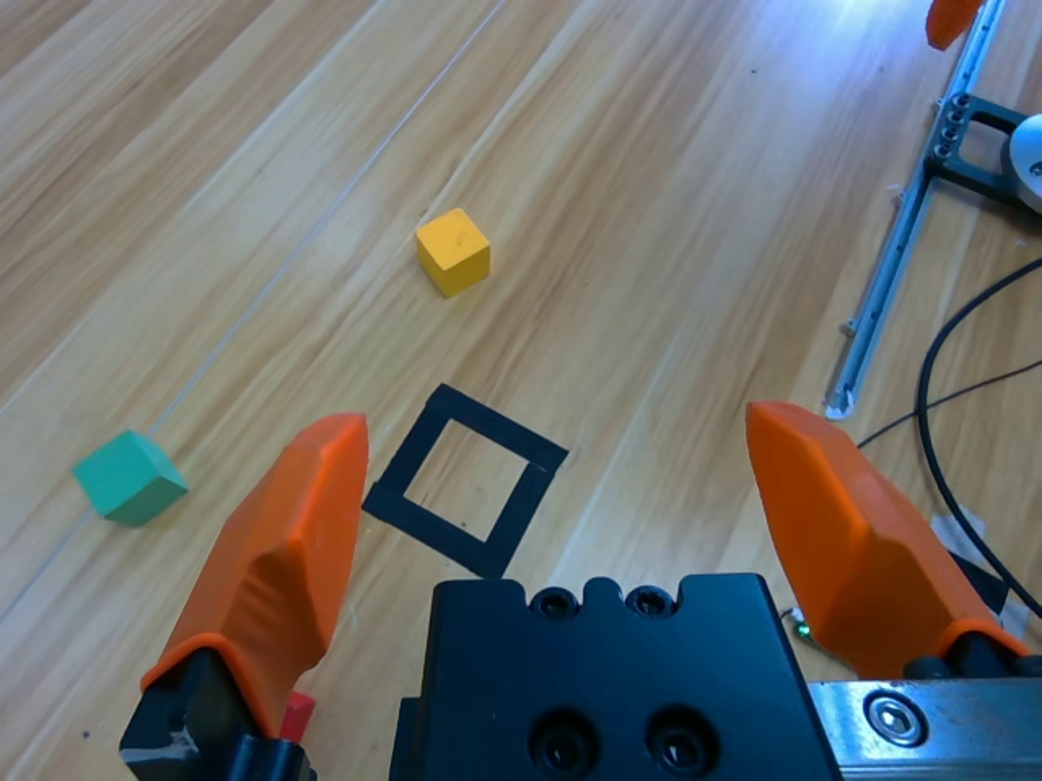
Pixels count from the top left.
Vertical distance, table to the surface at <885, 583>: 32 centimeters
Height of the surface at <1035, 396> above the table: 0 centimeters
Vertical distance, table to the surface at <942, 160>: 2 centimeters
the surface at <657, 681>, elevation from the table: 35 centimeters
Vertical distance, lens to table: 42 centimeters
